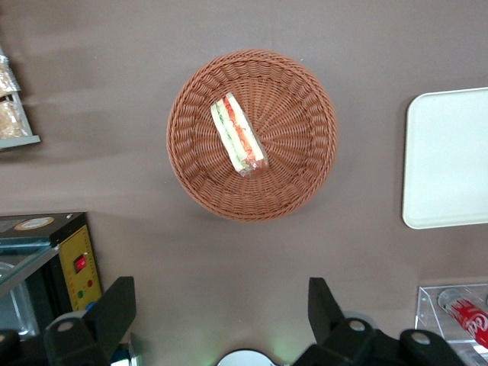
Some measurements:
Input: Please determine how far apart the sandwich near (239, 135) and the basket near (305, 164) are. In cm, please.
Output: about 16 cm
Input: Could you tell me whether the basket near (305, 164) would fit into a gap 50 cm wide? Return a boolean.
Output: true
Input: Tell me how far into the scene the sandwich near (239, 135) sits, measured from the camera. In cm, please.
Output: about 46 cm
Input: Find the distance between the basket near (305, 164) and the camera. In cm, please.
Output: about 55 cm
